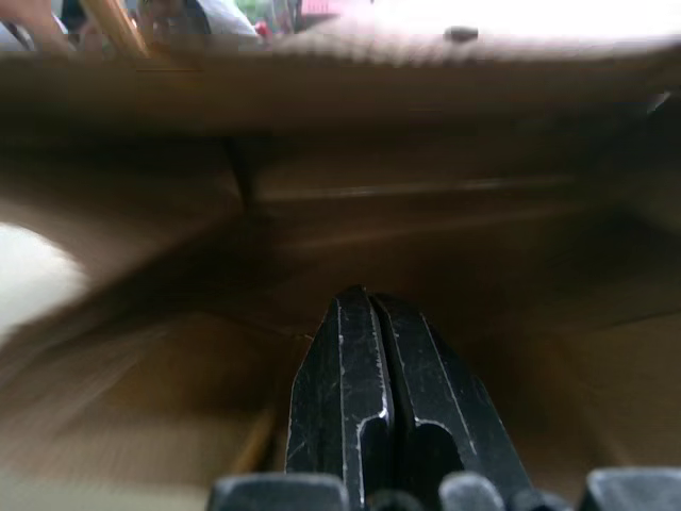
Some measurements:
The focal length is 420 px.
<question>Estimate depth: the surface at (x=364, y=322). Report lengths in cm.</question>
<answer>6.7 cm</answer>
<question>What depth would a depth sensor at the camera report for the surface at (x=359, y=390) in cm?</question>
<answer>5.7 cm</answer>
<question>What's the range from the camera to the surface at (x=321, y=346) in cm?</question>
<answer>6.6 cm</answer>
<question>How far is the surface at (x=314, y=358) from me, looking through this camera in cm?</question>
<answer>6.6 cm</answer>
